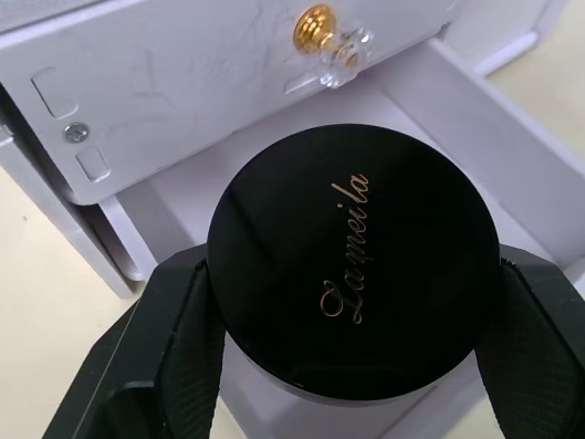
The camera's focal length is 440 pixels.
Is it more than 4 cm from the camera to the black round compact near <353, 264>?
yes
